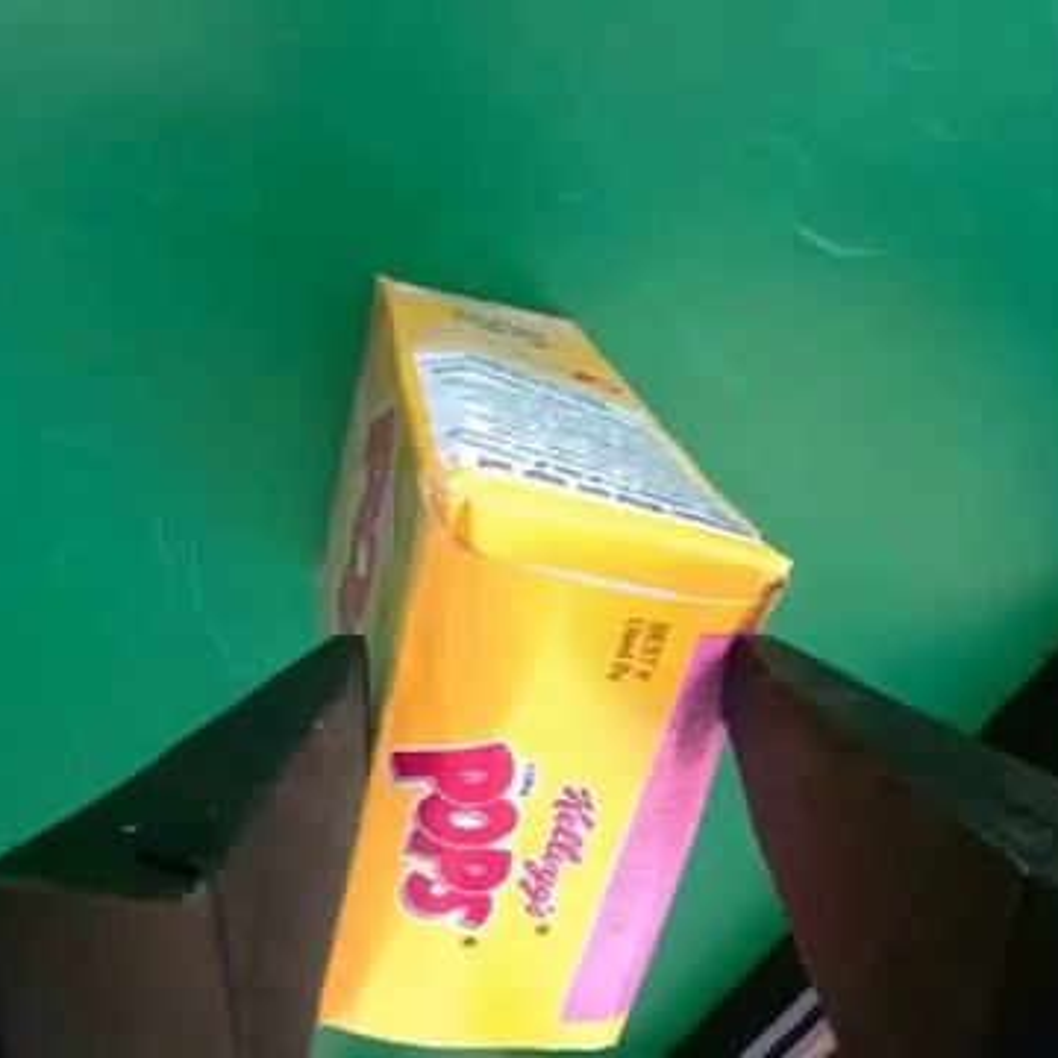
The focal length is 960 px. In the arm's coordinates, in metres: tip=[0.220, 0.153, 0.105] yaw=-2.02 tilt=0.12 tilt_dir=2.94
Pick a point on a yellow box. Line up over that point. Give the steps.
Yellow box: at (533, 692)
Going straight down, the gripper lands at: (568, 684)
Offset right in the image ≈ -0.005 m
Offset up in the image ≈ 0.009 m
Image right, in the arm's axes = (cos(yaw), sin(yaw)) = (cos(-2.02), sin(-2.02)) = (-0.434, -0.901)
Image up, in the arm's axes = (-sin(yaw), cos(yaw)) = (0.901, -0.434)
Move = offset right * image right + offset up * image up = -0.005 * (-0.434, -0.901) + 0.009 * (0.901, -0.434) = (0.010, 0.001) m
New position = tip + move = (0.220, 0.153) + (0.010, 0.001) = (0.230, 0.154) m
Distance to move = sqrt(0.010^2 + 0.001^2) = 0.010 m
Lined up to begin with (within 0.02 m)? 0.010 < 0.02, so yes
